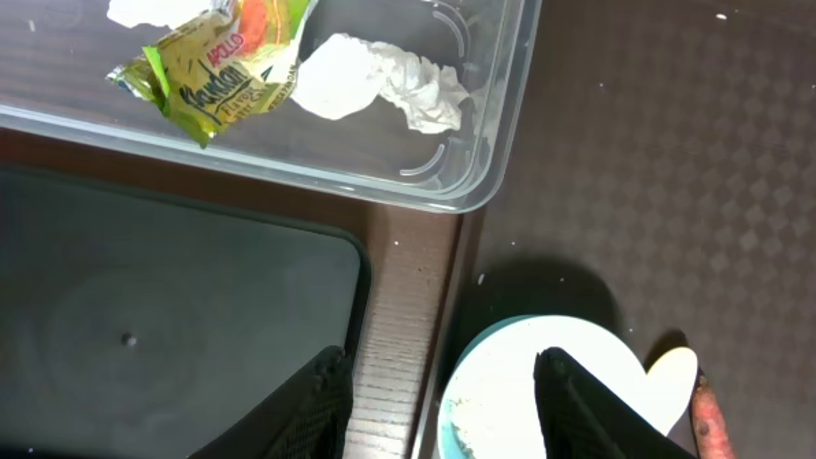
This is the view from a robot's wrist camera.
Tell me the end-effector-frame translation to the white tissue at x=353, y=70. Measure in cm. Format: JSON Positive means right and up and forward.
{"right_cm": -4.7, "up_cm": 3.6, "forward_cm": 17.8}
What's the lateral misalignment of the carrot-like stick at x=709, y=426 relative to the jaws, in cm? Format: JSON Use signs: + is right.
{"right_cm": 17.3}
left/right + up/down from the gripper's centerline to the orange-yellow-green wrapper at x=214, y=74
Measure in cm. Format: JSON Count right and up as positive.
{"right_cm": -10.8, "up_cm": 3.9}
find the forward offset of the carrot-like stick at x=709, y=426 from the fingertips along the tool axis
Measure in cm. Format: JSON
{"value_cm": 12.4}
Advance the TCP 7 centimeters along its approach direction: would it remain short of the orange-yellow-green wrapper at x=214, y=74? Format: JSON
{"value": true}
